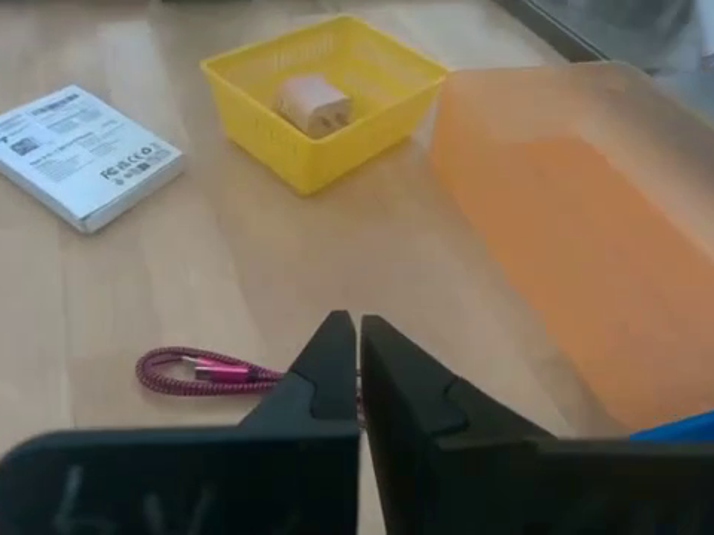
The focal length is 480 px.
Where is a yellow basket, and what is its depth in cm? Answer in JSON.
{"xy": [390, 79], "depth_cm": 39.1}
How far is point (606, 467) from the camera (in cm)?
3.7
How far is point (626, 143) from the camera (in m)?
0.403
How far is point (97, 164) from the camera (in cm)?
30.6
